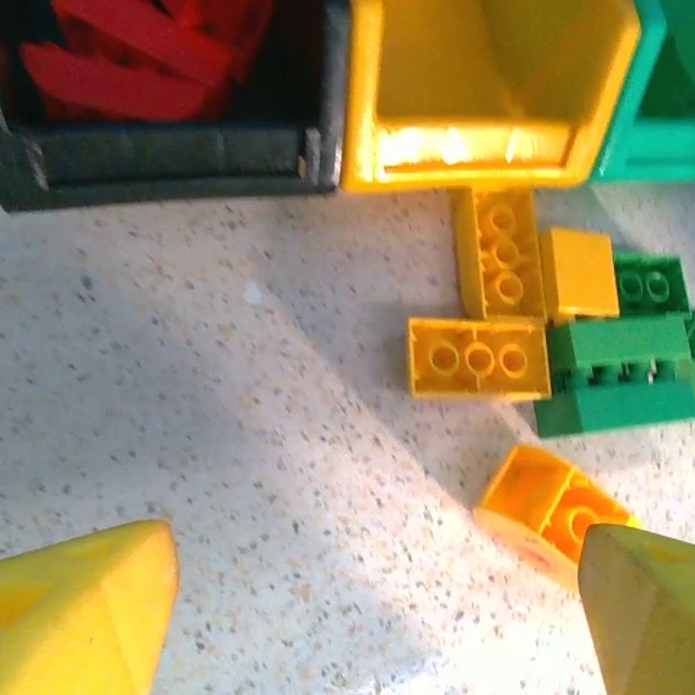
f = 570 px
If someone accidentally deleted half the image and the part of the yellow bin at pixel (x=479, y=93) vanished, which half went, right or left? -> Right
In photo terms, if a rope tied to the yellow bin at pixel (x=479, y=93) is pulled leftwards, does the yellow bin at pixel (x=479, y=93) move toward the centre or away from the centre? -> Toward the centre
